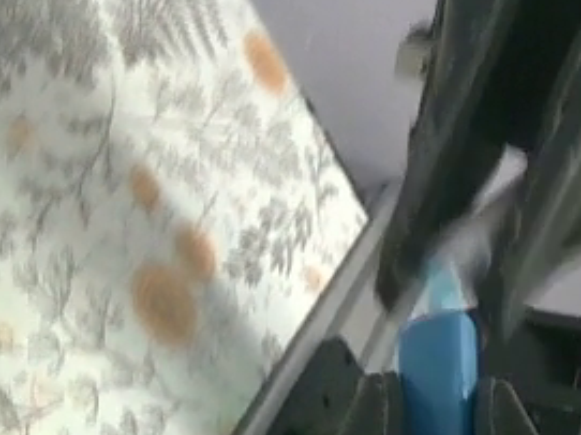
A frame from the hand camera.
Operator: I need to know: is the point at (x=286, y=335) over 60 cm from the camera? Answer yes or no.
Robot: No.
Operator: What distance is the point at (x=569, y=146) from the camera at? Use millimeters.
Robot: Somewhere near 159 mm.
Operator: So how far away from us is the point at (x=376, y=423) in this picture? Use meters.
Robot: Depth: 0.119 m.
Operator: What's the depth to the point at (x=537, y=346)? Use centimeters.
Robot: Depth: 36.6 cm.
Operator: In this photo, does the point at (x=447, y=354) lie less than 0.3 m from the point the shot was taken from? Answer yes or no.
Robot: Yes.
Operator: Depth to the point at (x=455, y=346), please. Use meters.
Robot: Close to 0.139 m.
